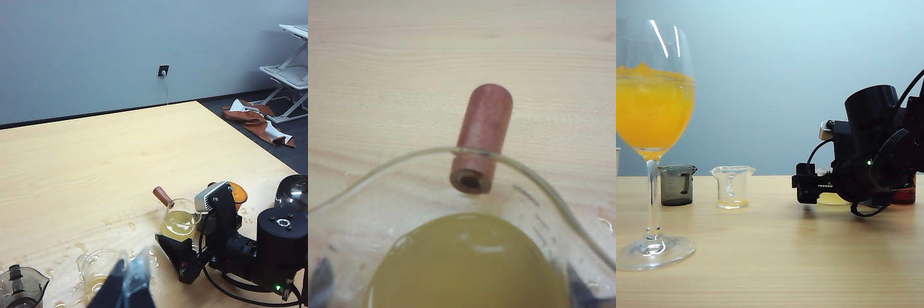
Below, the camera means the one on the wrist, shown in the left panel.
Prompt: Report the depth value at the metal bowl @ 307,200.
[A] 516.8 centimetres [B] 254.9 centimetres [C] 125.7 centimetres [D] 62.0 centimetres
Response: D

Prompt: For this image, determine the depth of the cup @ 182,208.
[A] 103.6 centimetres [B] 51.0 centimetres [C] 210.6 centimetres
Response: B

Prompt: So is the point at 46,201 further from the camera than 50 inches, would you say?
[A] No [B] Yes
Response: A

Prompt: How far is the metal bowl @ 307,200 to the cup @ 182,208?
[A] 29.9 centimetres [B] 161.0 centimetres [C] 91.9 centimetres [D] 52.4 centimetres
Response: A

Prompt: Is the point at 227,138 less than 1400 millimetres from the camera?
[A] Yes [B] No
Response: A

